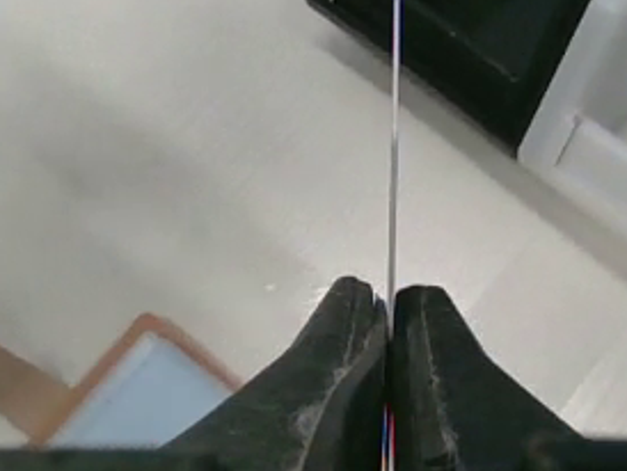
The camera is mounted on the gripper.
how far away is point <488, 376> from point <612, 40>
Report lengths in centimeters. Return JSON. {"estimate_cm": 22}
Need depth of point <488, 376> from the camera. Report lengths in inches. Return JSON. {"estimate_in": 4}
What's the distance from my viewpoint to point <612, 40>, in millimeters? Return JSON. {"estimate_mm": 284}
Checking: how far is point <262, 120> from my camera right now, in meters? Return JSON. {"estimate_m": 0.39}
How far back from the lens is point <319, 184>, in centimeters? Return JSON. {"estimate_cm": 36}
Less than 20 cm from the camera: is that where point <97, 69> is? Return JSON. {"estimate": false}
